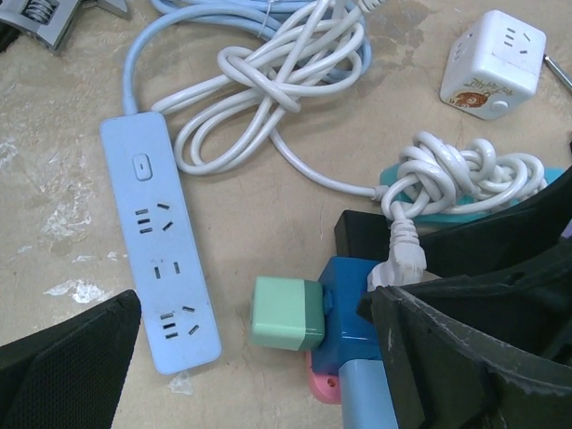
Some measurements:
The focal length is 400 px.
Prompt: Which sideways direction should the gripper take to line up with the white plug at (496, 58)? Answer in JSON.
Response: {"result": "right"}

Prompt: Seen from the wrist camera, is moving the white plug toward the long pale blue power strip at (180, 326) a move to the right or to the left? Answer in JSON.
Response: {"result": "left"}

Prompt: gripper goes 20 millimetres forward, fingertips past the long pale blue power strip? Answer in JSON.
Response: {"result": false}

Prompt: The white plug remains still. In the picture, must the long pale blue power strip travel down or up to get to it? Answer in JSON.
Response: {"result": "up"}

